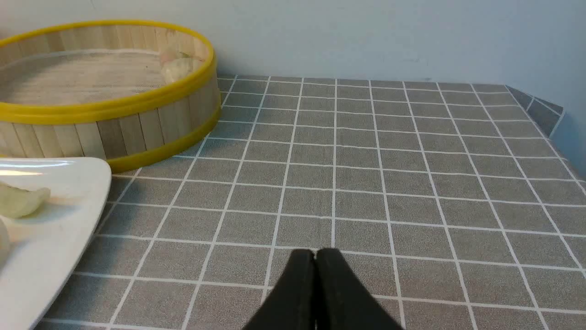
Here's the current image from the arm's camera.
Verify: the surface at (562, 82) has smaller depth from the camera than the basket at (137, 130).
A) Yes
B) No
B) No
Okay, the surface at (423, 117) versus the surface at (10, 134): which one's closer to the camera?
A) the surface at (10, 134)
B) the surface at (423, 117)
A) the surface at (10, 134)
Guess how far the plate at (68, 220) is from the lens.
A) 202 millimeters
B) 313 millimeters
B) 313 millimeters
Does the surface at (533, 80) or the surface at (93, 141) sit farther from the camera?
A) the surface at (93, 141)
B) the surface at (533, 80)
B) the surface at (533, 80)
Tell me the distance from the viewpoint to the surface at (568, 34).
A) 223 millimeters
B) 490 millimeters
B) 490 millimeters
